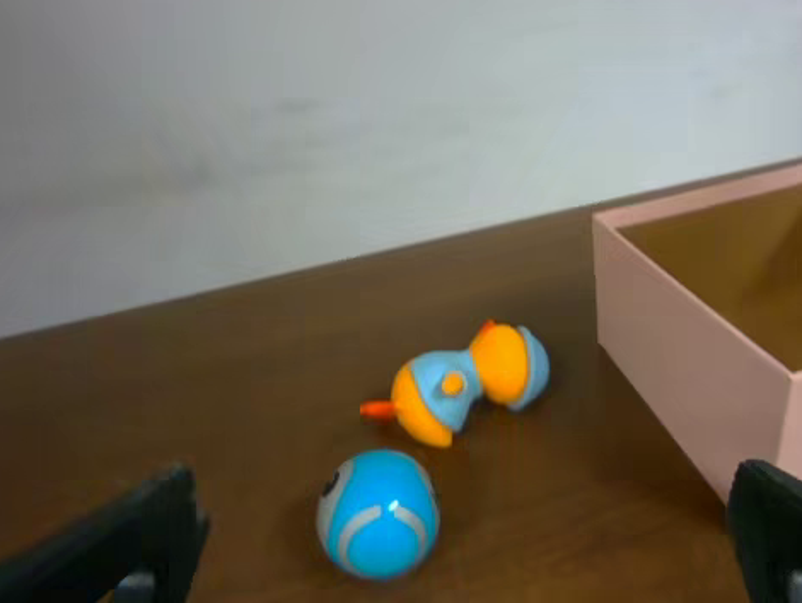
Query: Putting the orange-and-blue duck toy located at (497, 371) and the blue ball toy located at (376, 506) in a lunchbox without changing their sideways order in the image, on which side does the orange-and-blue duck toy located at (497, 371) end up: right or left?
Result: right
Query: If the orange-and-blue duck toy located at (497, 371) is dragged toward the blue ball toy located at (376, 506), which side of the orange-and-blue duck toy located at (497, 371) leads, left or right?
Result: left
